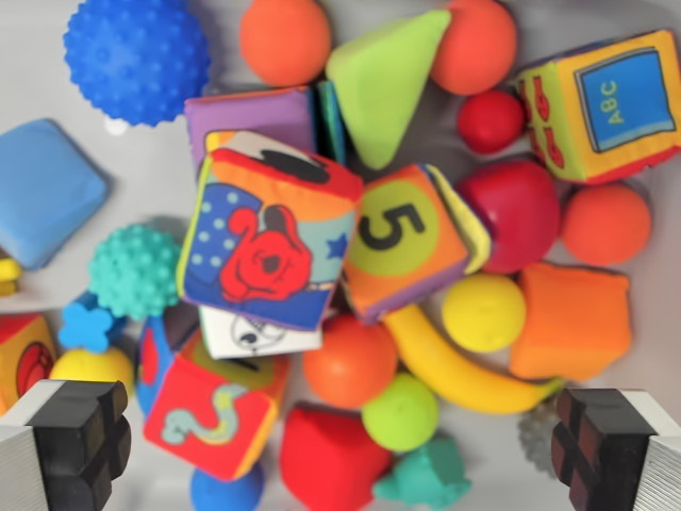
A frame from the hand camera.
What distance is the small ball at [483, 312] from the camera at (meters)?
0.391 meters
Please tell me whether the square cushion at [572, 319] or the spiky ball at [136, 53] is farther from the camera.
The square cushion
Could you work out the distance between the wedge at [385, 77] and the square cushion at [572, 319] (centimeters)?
23.9 centimeters
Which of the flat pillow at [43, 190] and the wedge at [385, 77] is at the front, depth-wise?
The wedge
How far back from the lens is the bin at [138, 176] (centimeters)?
41.6 centimeters
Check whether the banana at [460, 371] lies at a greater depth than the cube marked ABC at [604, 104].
Yep
